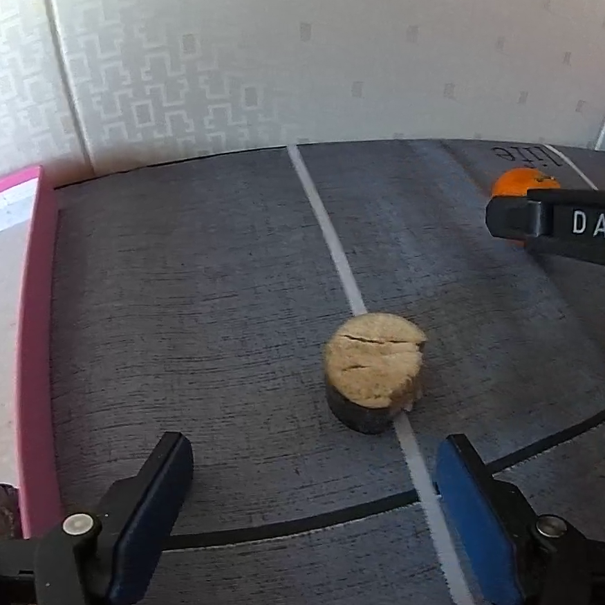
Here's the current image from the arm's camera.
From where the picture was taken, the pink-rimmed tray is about 131 millimetres away.
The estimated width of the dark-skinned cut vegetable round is 29 millimetres.
